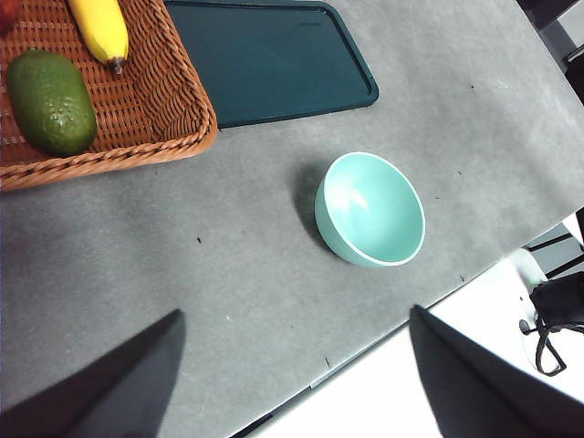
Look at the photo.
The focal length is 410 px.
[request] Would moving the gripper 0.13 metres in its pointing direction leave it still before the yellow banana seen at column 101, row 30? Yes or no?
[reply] yes
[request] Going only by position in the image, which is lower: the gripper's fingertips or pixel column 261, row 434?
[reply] pixel column 261, row 434
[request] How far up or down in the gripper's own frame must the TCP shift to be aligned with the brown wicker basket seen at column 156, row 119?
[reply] up 2.5 centimetres
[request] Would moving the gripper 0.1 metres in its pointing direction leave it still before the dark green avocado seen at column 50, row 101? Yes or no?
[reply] yes
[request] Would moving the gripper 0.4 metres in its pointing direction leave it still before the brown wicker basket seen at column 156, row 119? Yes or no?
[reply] no
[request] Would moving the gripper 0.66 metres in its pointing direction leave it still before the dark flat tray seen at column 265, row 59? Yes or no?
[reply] no
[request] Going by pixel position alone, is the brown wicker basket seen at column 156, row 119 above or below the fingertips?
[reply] above
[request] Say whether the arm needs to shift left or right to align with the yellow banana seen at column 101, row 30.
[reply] left
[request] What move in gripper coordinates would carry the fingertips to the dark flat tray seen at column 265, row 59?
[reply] left 3.9 centimetres, up 7.6 centimetres, forward 41.5 centimetres
